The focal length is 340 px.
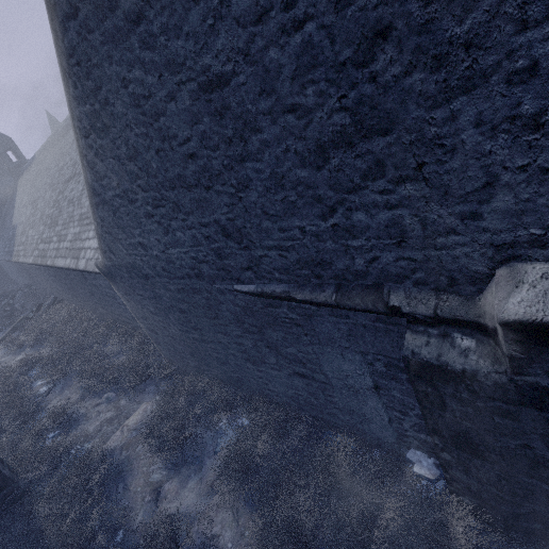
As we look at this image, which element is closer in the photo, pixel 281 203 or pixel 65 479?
pixel 281 203

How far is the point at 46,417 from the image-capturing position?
8942mm

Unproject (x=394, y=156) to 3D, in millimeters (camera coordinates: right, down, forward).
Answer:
(812, -800, 2221)

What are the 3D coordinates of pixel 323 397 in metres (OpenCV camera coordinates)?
(0.72, 1.74, 5.00)

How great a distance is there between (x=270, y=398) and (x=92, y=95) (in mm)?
5260

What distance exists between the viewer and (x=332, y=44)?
2044 millimetres

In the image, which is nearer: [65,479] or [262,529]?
[262,529]

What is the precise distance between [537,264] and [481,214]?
434 mm

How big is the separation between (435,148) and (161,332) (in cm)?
703

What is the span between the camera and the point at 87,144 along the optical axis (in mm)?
4729

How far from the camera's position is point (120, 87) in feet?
11.8

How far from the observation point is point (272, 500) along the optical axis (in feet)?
15.9

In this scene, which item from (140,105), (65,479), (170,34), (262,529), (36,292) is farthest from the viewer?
(36,292)

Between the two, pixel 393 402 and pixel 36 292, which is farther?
pixel 36 292

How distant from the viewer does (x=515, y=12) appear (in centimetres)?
141

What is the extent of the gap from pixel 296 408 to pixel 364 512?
69.6 inches

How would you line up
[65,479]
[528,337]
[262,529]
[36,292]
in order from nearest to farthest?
[528,337] → [262,529] → [65,479] → [36,292]

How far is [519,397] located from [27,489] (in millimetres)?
8403

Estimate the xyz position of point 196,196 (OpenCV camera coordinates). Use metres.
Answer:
(-0.90, -0.92, 3.93)

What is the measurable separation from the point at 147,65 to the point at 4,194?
4324 centimetres

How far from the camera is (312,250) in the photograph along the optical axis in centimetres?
333

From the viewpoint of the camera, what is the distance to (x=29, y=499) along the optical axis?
6.92 metres

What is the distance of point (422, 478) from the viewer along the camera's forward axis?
4231mm
